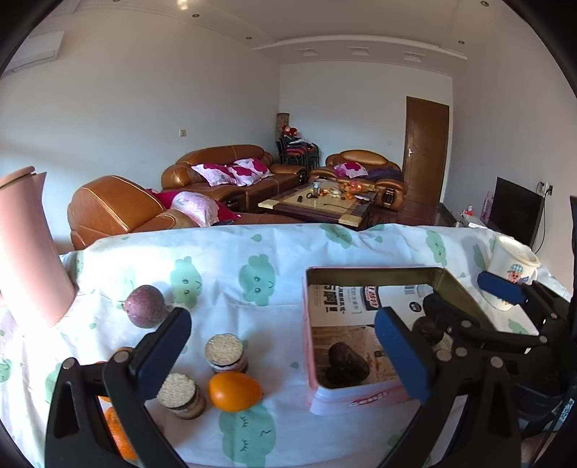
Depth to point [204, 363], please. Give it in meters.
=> 0.177
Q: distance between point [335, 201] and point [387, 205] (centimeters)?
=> 168.7
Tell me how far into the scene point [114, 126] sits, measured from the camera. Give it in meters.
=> 1.473
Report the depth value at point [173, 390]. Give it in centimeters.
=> 12.3
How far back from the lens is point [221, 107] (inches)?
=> 107.3
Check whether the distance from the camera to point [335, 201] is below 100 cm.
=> Nope
